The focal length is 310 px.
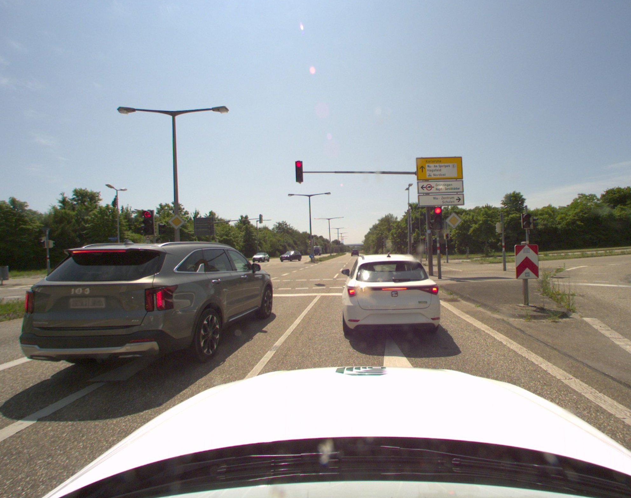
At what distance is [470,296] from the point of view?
826cm

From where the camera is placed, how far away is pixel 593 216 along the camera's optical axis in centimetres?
4926

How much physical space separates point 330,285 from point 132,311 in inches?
399

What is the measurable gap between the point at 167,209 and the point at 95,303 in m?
65.4

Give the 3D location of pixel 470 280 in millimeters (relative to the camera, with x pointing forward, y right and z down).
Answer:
(12559, 6784, 1367)

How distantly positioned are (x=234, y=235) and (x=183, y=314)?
68558mm

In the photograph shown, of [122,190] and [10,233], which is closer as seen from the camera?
[122,190]

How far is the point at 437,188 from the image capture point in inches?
639

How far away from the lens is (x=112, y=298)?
13.0 ft

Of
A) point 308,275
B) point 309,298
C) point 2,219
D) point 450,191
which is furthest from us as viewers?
point 2,219

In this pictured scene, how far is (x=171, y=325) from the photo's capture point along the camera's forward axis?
3.89m

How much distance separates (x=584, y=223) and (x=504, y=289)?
190 ft

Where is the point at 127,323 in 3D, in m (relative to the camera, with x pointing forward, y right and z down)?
(3.75, -2.05, 0.82)

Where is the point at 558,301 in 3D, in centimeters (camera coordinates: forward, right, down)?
(649, 568, 122)

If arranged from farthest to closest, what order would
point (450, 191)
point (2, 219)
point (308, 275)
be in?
point (2, 219)
point (308, 275)
point (450, 191)

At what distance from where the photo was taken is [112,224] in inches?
2047

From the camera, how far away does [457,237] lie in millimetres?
52829

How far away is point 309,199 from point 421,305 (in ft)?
122

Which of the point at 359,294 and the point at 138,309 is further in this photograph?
the point at 359,294

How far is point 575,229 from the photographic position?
49542 mm

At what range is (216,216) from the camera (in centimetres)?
8075

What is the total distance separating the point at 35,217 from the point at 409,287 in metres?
60.8

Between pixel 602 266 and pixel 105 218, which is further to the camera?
pixel 105 218
